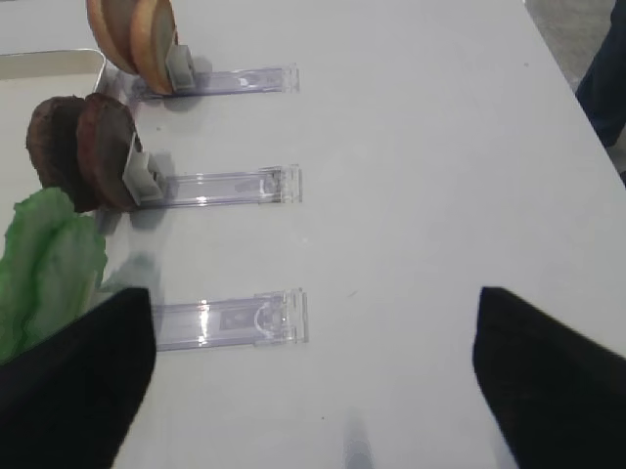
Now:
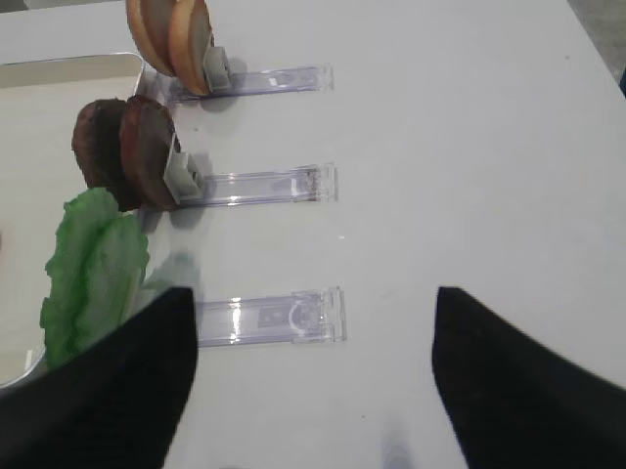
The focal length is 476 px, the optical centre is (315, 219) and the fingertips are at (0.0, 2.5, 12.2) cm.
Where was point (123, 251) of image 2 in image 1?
[78, 254]
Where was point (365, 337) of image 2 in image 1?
[327, 339]
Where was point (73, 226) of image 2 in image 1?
[24, 228]
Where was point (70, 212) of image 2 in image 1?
[21, 213]
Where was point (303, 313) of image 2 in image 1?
[265, 315]
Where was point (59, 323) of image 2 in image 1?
[7, 327]
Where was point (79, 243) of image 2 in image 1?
[30, 245]
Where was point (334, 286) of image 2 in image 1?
[296, 288]
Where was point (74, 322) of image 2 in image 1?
[24, 326]
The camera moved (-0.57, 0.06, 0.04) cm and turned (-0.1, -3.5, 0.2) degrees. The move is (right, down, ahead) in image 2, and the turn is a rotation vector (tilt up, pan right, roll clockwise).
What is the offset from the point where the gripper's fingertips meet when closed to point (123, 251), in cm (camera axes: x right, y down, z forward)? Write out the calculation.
Same point in image 1: (78, 254)
Lens distortion: small, but the point shifts too little to triangulate reliably
Depth by eye ≈ 30.5 cm
Right of the camera = (x − centre x) × depth ÷ focal length = (123 − 315) × 30.5 ÷ 476 = -12.3 cm
Down from the camera = (y − centre y) × depth ÷ focal length = (251 − 219) × 30.5 ÷ 476 = 2.1 cm
Offset = (right, down, depth) − fingertips = (-12.3, 2.1, 30.5) − (0.0, 2.5, 12.2) = (-12.3, -0.4, 18.3) cm
If I closed now, would that point be between the fingertips? no
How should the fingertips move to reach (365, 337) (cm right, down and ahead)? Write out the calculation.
Same point in image 1: (327, 339)
Lens distortion: small
Corrected for the turn = (327, 339) rotated by (0.1, 3.5, -0.2) degrees = (357, 338)
Disparity in x = 357 − 365 = -8 px, too small to triangulate
Depth by eye ≈ 33.3 cm
Right of the camera = (x − centre x) × depth ÷ focal length = (365 − 315) × 33.3 ÷ 476 = 3.5 cm
Down from the camera = (y − centre y) × depth ÷ focal length = (337 − 219) × 33.3 ÷ 476 = 8.3 cm
Offset = (right, down, depth) − fingertips = (3.5, 8.3, 33.3) − (0.0, 2.5, 12.2) = (3.5, 5.8, 21.1) cm
If I closed now, would that point be between the fingertips? no
